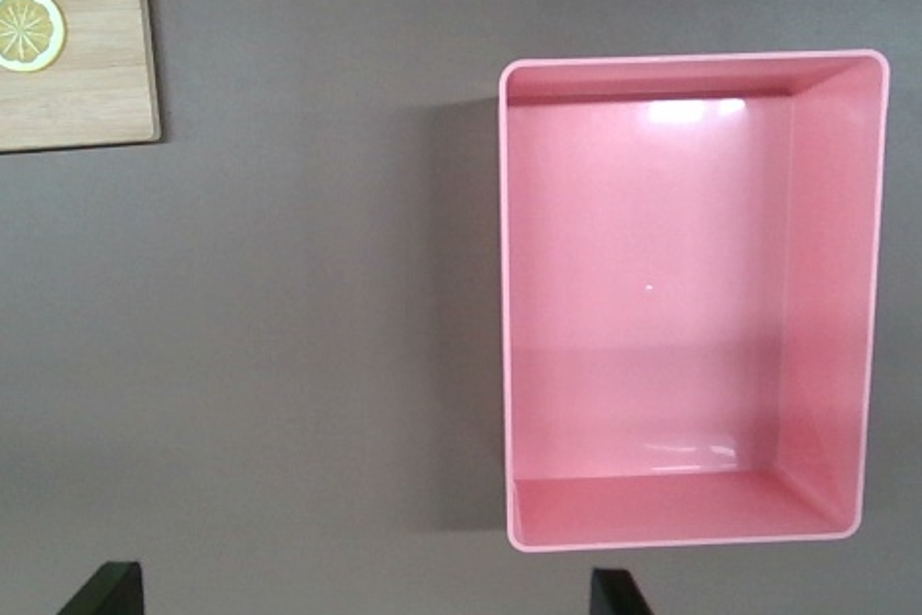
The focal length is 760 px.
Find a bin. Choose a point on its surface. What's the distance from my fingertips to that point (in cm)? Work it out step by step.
Where the fingertips would meet: at (373, 582), depth ≈ 16.4 cm
Bin: at (685, 511), depth ≈ 55.0 cm
Forward = object depth - fingertip depth = 55.0 - 16.4 = 38.6 cm
Right of the fingertips ≈ 20.0 cm
Down from the fingertips ≈ 9.0 cm
Total distance = √(forward² + right² + down²) = √(38.6² + 20.0² + 9.0²) = 44.4 cm
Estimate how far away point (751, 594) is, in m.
0.63
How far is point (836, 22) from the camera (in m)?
0.56
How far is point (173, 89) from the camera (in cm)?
55.8
